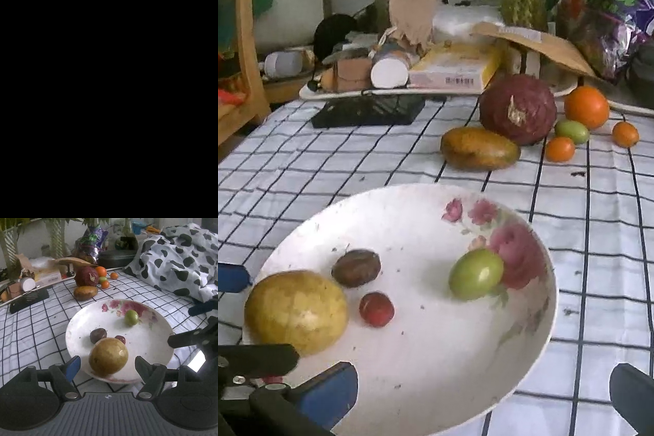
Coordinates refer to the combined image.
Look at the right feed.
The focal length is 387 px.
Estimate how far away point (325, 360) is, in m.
0.222
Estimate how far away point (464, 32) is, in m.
0.512
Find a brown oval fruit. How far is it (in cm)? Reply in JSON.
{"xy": [479, 149], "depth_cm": 33.7}
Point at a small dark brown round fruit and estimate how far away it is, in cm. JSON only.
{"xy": [356, 268], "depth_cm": 24.8}
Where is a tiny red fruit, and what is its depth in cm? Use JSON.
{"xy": [376, 309], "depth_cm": 23.2}
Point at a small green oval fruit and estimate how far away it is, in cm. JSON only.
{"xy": [475, 274], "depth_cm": 23.7}
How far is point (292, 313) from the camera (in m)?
0.187
